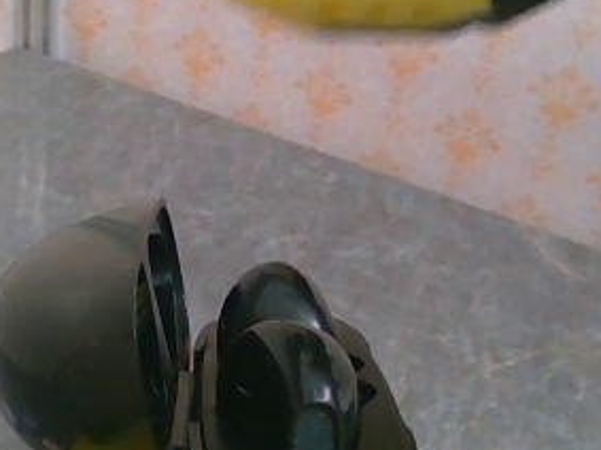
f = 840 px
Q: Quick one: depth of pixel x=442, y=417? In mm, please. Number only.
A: 474
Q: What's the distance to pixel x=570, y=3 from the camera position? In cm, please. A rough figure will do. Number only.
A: 67
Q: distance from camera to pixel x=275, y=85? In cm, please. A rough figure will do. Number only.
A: 82
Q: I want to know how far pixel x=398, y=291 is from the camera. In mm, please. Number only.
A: 578
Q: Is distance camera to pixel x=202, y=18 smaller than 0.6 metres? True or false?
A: false
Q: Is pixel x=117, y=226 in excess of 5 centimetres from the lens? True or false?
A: true
